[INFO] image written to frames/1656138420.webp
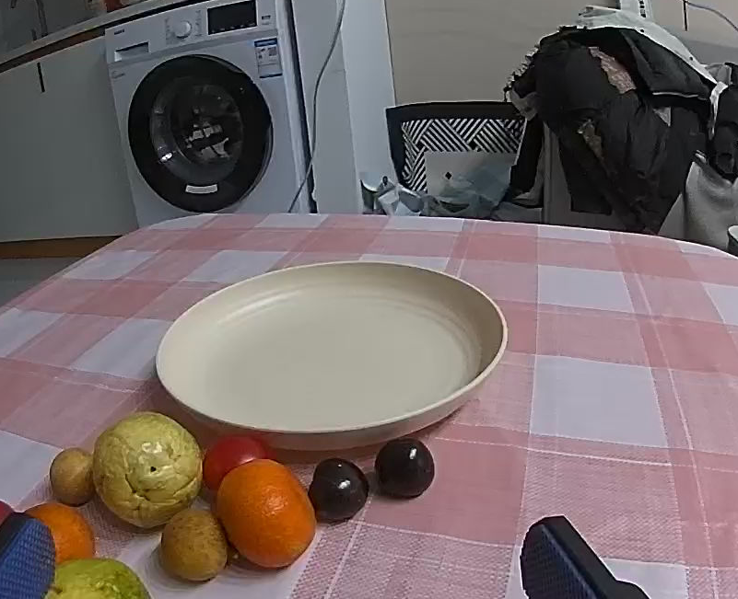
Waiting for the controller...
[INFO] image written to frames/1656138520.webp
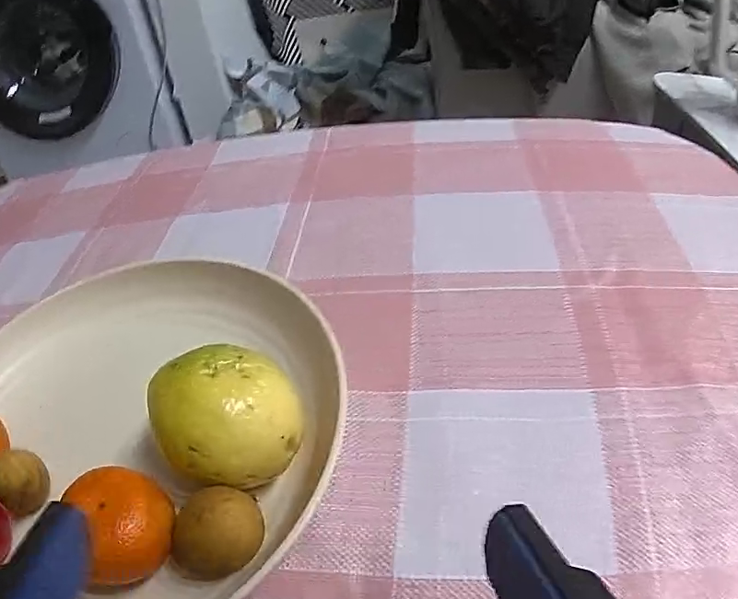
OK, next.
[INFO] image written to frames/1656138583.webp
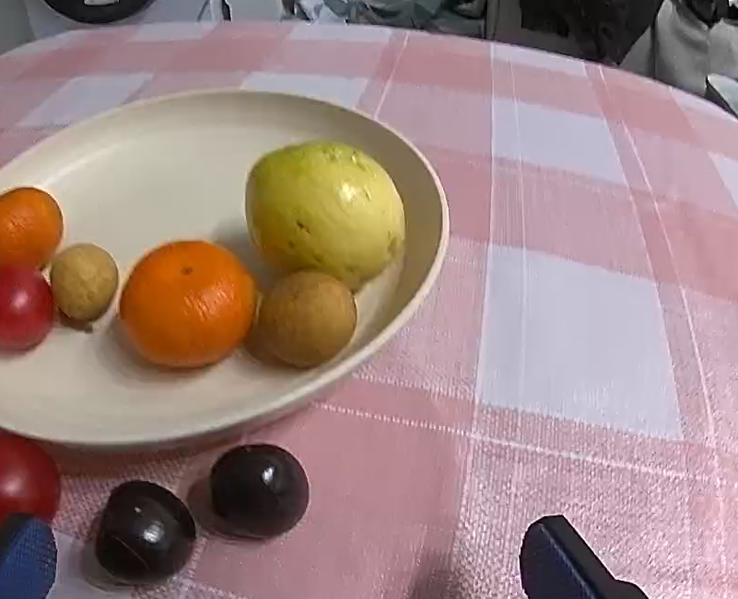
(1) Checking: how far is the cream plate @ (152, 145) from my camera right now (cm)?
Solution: 27.7 cm
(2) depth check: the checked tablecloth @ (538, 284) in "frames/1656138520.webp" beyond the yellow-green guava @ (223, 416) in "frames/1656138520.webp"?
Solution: yes
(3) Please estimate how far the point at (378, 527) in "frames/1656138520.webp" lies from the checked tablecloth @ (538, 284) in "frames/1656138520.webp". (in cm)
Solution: 15.3 cm
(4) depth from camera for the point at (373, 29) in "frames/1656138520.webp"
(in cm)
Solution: 178.0 cm
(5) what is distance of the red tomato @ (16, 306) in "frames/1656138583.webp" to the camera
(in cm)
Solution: 17.1 cm
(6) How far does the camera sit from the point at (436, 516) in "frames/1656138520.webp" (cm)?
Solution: 19.1 cm
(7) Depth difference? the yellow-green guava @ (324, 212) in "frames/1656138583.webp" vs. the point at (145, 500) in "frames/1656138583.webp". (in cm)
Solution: 4.9 cm
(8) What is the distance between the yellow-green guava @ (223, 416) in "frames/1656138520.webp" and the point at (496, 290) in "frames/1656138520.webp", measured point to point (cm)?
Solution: 16.0 cm
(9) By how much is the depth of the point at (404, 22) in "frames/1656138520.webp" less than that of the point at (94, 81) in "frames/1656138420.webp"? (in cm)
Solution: 36.1 cm
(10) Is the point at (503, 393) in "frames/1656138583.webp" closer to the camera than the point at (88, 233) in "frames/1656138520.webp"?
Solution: yes
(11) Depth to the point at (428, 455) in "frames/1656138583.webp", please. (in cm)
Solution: 16.8 cm
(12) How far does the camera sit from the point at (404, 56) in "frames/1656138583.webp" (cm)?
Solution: 40.5 cm
